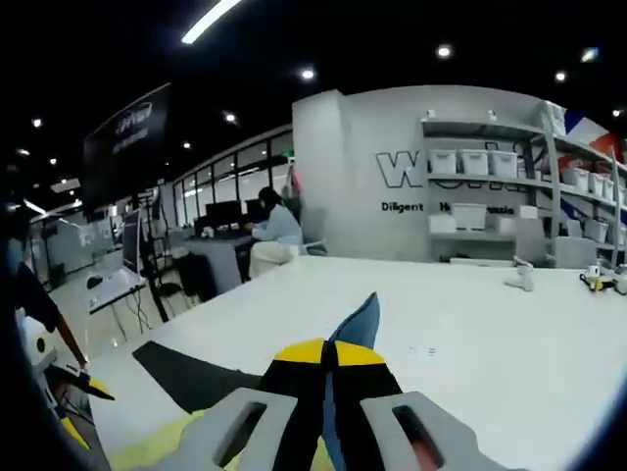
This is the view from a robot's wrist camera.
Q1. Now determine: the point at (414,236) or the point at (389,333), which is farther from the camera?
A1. The point at (414,236) sits farther back.

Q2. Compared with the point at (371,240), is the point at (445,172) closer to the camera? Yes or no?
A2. Yes.

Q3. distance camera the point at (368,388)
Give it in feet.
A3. The depth is 0.2 ft.

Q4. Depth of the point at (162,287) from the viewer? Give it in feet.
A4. Approximately 7.7 ft.

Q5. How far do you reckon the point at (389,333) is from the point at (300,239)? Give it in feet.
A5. It comes to 6.0 ft.

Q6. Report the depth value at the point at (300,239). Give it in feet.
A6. The camera is 7.2 ft from the point at (300,239).

